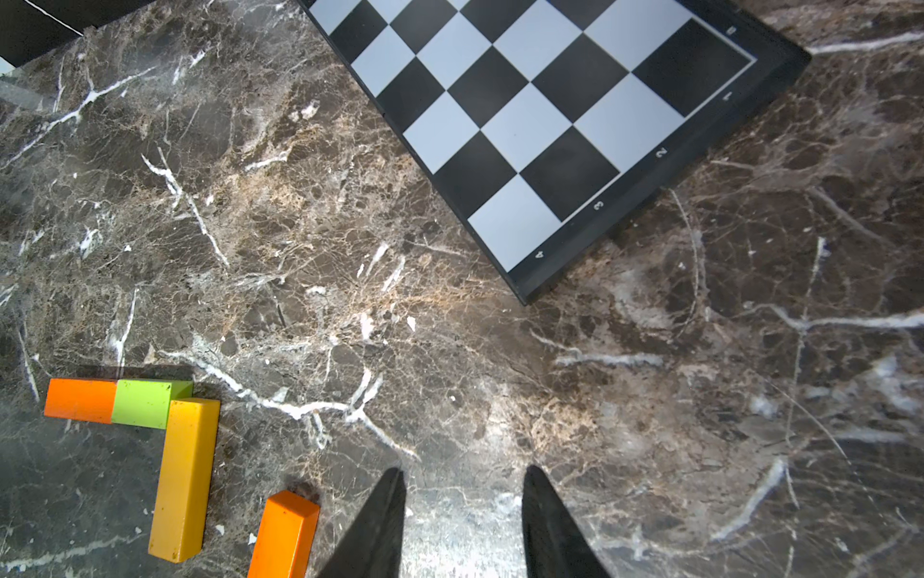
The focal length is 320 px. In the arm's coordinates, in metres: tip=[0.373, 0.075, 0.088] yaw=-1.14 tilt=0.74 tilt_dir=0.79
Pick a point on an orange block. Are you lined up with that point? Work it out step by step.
Orange block: at (290, 514)
Where the gripper would land if it went straight down: (505, 435)
Gap right in the image ≈ -0.122 m
Gap up in the image ≈ -0.044 m
Image right, in the arm's axes = (cos(yaw), sin(yaw)) = (cos(-1.14), sin(-1.14)) = (0.418, -0.909)
Image up, in the arm's axes = (-sin(yaw), cos(yaw)) = (0.909, 0.418)
Move = gap right × image right + gap up × image up = -0.122 × (0.418, -0.909) + (-0.044) × (0.909, 0.418) = (-0.091, 0.093) m
Target = tip + move = (0.373, 0.075) + (-0.091, 0.093) = (0.282, 0.168) m
Length of the move = √((-0.091)² + 0.093²) = 0.130 m
Lined up (within 0.02 m)? 0.130 ≥ 0.02, so no
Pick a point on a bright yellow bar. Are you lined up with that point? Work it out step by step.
Bright yellow bar: at (178, 528)
Where the gripper would land if it went straight down: (505, 435)
Gap right in the image ≈ -0.208 m
Gap up in the image ≈ -0.062 m
Image right, in the arm's axes = (cos(yaw), sin(yaw)) = (cos(-1.14), sin(-1.14)) = (0.418, -0.909)
Image up, in the arm's axes = (-sin(yaw), cos(yaw)) = (0.909, 0.418)
Move = gap right × image right + gap up × image up = -0.208 × (0.418, -0.909) + (-0.062) × (0.909, 0.418) = (-0.143, 0.163) m
Target = tip + move = (0.373, 0.075) + (-0.143, 0.163) = (0.230, 0.238) m
Length of the move = √((-0.143)² + 0.163²) = 0.217 m
Lined up (within 0.02 m)? 0.217 ≥ 0.02, so no
